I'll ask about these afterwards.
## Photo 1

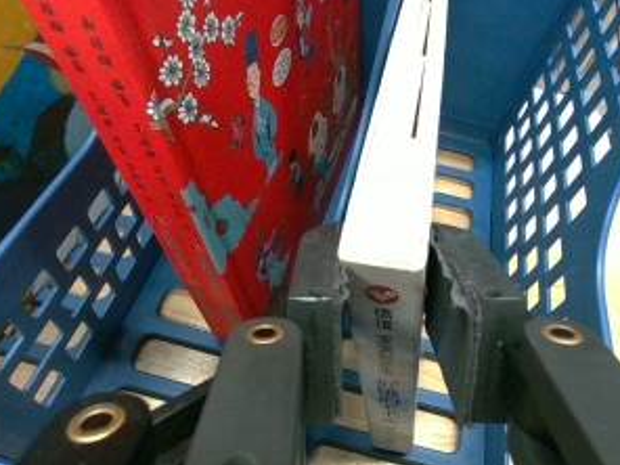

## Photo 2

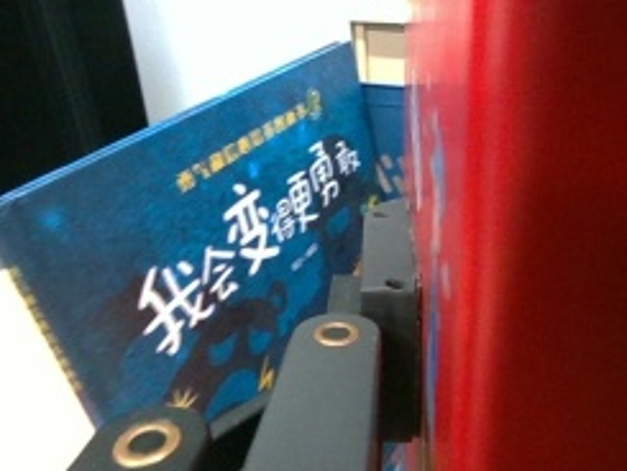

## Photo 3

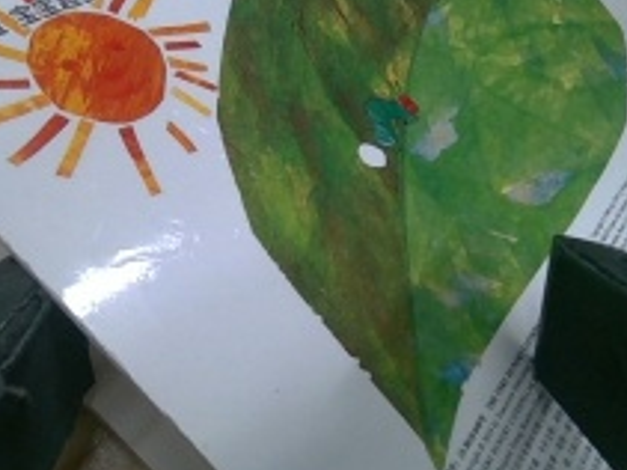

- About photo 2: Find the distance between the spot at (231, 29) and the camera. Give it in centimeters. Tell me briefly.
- It's roughly 162.7 centimeters from the lens.
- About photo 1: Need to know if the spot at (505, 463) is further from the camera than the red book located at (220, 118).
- Yes.
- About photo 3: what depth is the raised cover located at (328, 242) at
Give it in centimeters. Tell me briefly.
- I'd say 9.2 centimeters.
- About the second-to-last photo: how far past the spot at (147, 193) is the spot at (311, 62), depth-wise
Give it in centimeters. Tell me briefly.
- Roughly 7.9 centimeters.
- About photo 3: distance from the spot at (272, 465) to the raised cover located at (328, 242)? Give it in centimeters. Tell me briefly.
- I'd say 3.2 centimeters.
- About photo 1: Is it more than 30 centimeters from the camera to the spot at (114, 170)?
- No.
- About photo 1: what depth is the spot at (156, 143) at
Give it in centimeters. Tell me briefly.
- About 10.2 centimeters from the camera.
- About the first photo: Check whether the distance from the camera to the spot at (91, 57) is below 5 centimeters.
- No.
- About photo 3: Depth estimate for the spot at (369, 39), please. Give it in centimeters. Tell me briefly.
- The spot at (369, 39) sits about 13.6 centimeters away.
